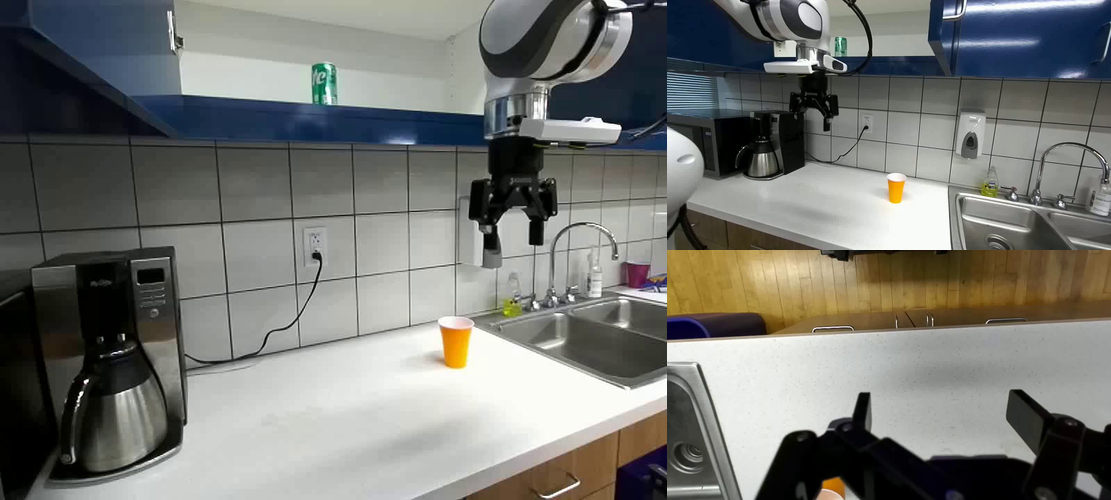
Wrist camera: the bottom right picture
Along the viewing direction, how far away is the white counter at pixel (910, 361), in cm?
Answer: 53.7 centimetres
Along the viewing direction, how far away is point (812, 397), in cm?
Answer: 56.5 centimetres
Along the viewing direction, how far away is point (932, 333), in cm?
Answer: 51.7 centimetres
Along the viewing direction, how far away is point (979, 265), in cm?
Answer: 130.1 centimetres
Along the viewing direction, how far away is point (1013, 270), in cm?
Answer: 130.8 centimetres
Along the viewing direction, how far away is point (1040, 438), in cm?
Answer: 12.4 centimetres
